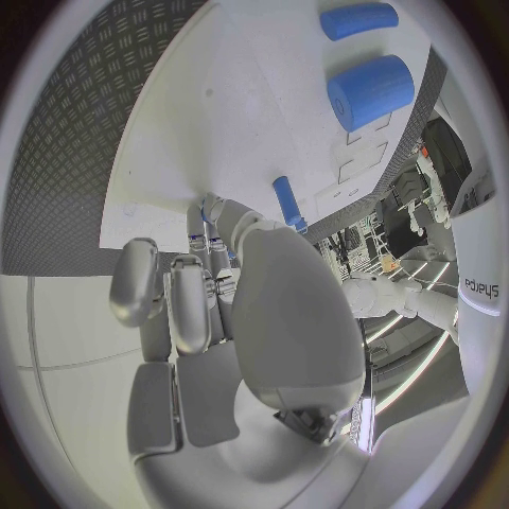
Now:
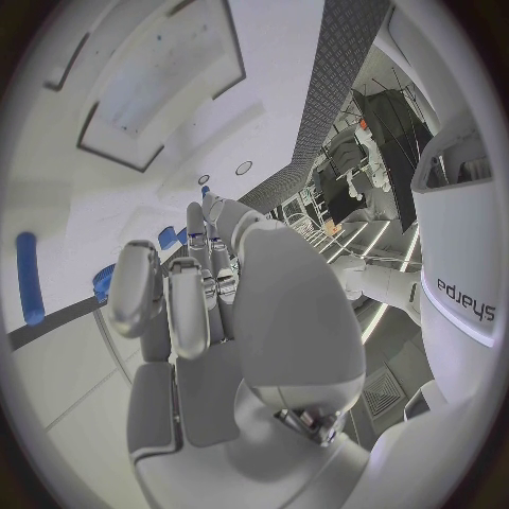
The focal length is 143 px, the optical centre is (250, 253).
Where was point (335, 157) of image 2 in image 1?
[398, 186]
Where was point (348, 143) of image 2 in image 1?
[411, 172]
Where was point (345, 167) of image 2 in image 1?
[407, 197]
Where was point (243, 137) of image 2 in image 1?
[362, 166]
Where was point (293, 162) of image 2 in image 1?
[374, 187]
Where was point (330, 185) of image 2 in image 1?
[391, 215]
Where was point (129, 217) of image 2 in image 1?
[294, 194]
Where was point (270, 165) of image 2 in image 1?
[363, 187]
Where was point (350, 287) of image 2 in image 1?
[408, 306]
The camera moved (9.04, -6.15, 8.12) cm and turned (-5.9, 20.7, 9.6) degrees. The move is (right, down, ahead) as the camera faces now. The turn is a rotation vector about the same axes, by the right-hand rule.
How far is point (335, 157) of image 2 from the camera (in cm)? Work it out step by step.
Match in image 1: (398, 186)
Lens distortion: too large to triangulate
Estimated depth ≈ 122.4 cm
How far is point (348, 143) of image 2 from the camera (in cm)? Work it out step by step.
Match in image 1: (411, 172)
Lens distortion: too large to triangulate
Estimated depth ≈ 110.3 cm
